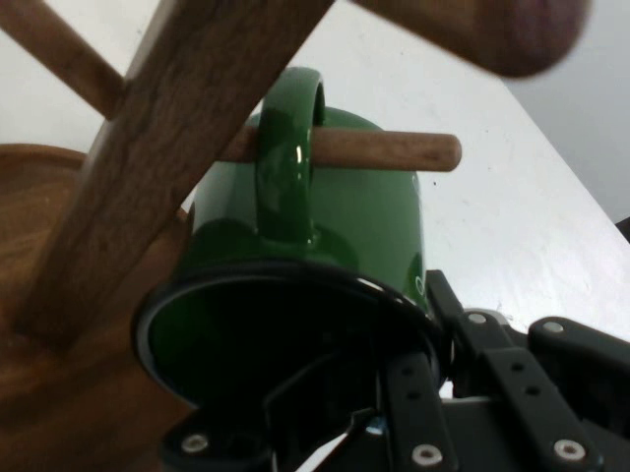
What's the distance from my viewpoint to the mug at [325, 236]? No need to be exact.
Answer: 15 cm
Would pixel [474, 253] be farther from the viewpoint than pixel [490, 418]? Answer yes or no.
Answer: yes
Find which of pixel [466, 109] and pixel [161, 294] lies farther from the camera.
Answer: pixel [466, 109]
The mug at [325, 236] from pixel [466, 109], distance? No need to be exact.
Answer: 38 cm
